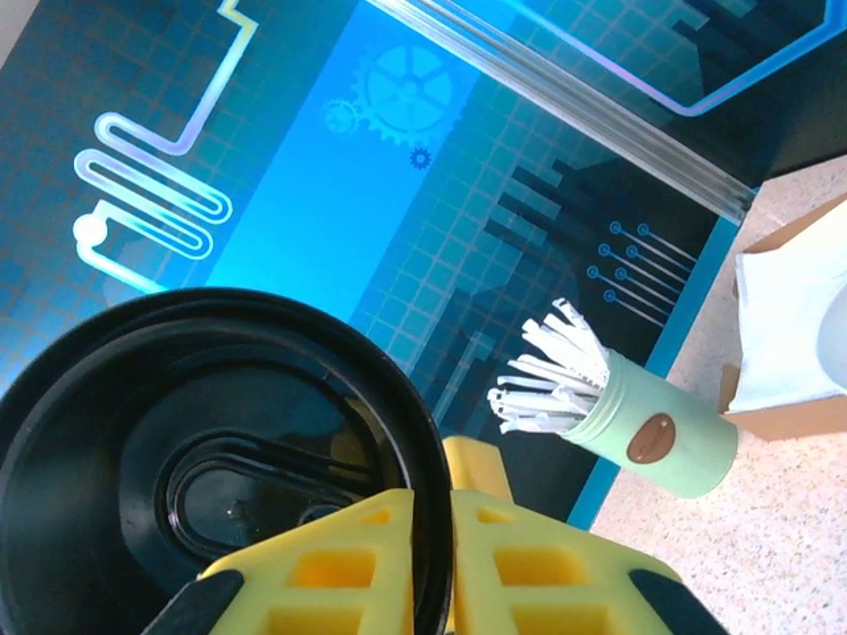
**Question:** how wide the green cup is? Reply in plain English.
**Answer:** Measured across, the green cup comes to 10 cm.

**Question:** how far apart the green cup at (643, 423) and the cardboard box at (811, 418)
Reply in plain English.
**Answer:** Measured in 3D, the distance from the green cup at (643, 423) to the cardboard box at (811, 418) is 13 cm.

